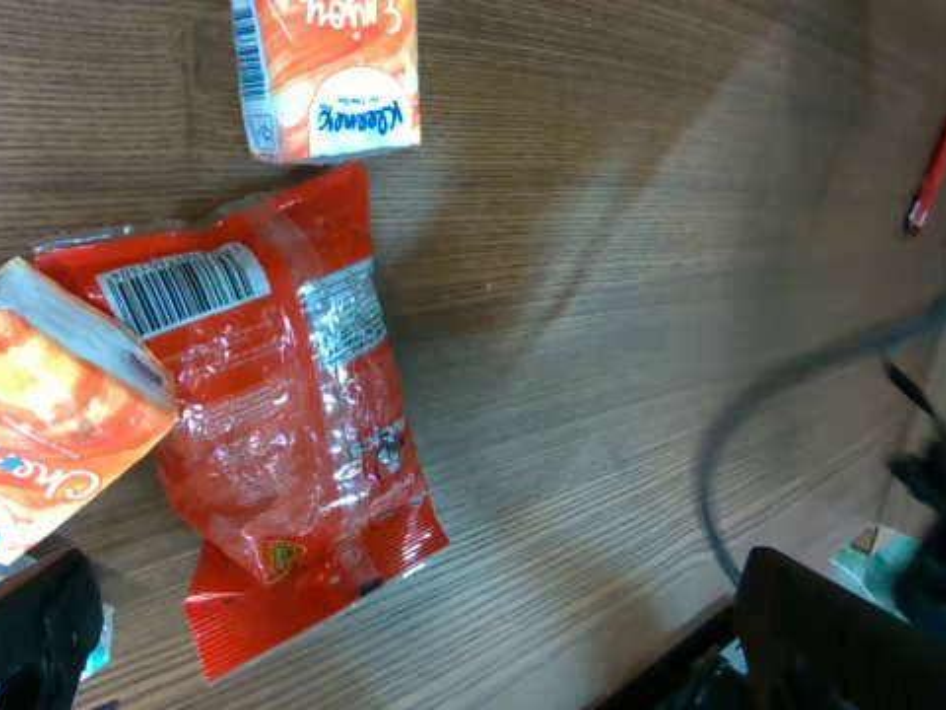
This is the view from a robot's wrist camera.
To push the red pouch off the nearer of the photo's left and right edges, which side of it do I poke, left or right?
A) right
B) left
A)
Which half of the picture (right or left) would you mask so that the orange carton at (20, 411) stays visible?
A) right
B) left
A)
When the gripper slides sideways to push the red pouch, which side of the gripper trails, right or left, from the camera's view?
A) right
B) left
A)
